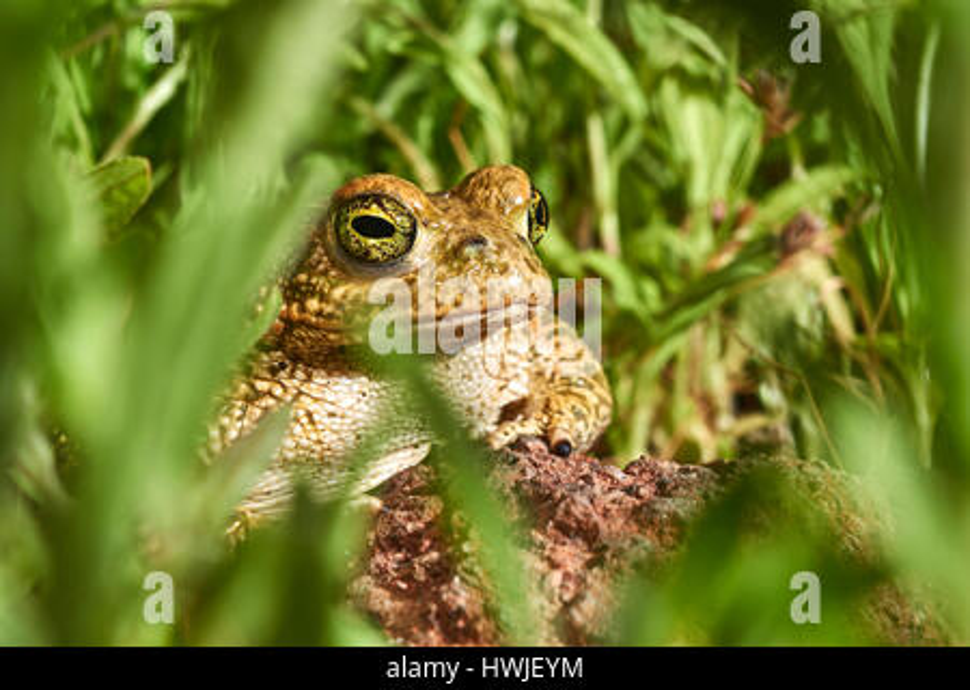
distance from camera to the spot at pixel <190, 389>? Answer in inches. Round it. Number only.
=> 5
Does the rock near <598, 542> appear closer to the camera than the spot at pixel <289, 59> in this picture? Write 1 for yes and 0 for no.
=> 0
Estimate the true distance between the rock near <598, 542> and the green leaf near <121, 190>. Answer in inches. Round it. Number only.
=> 3
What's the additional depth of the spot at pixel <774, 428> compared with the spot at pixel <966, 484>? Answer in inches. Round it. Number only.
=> 5
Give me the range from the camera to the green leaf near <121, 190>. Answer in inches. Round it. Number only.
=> 7
